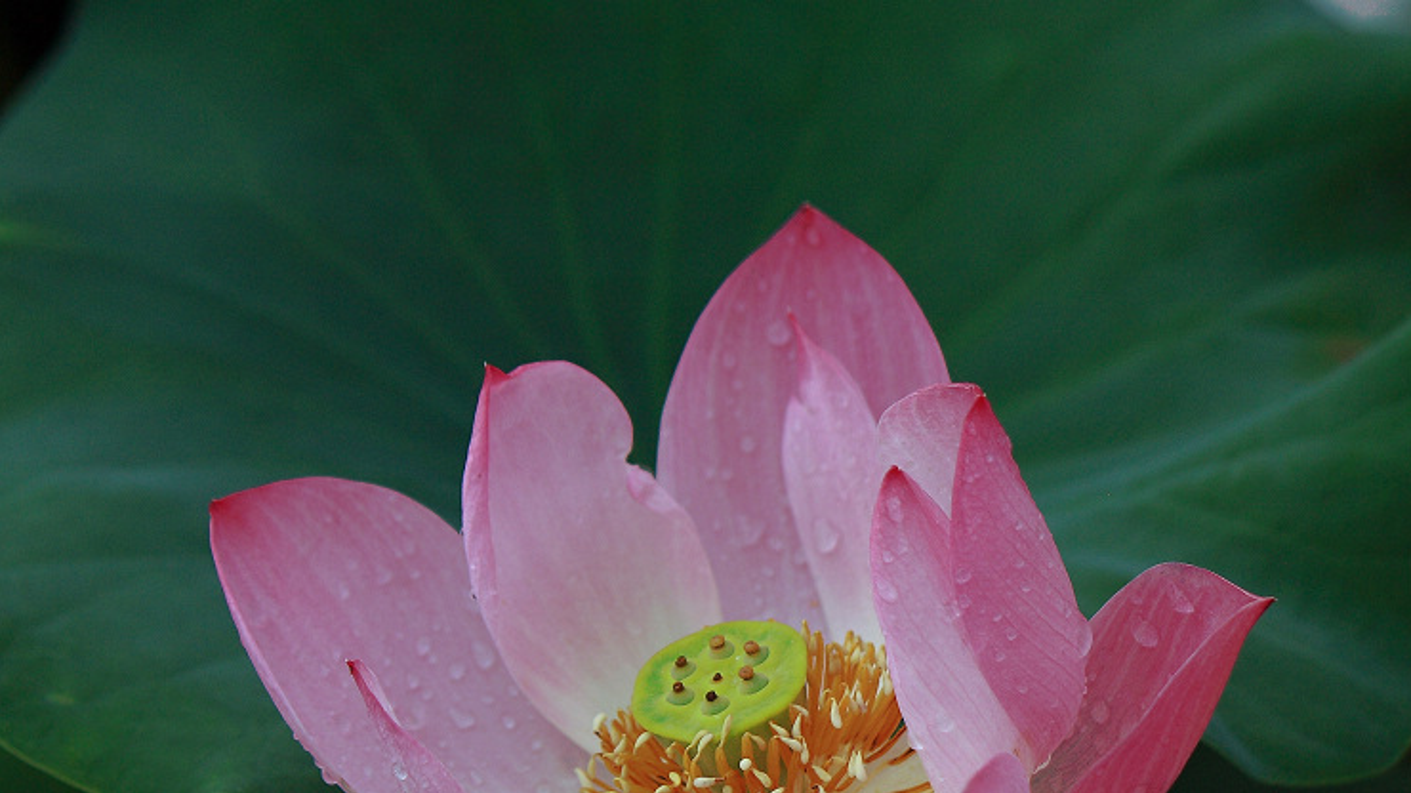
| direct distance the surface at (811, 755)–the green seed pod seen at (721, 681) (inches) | 0.8 |
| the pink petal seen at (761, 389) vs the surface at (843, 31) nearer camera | pink petal seen at (761, 389) |
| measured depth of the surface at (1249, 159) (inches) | 19.3 |
